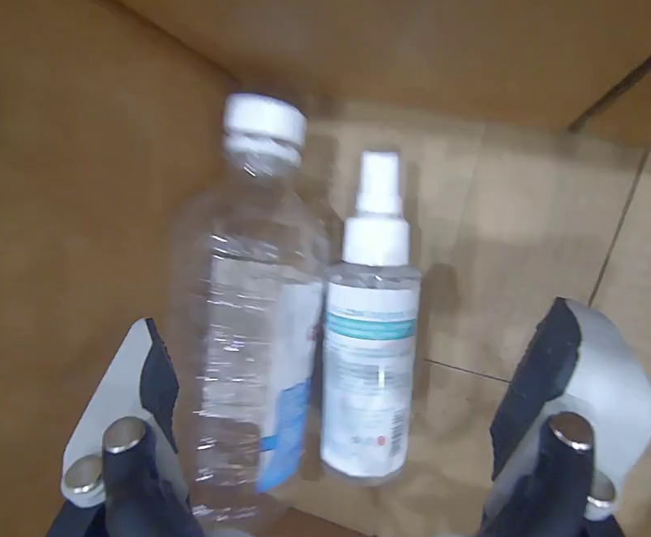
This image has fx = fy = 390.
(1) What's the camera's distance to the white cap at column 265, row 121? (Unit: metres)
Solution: I'd estimate 0.152 metres.
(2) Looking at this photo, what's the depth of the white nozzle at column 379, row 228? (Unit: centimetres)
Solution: 14.7 centimetres from the camera.
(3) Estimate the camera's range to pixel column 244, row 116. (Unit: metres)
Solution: The camera is 0.153 metres from pixel column 244, row 116.
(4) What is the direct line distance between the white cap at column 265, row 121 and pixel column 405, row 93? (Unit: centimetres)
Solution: ~5.4 centimetres
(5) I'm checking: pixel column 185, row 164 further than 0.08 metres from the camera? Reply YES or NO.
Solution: YES.
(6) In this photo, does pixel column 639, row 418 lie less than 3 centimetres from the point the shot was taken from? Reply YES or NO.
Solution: NO.
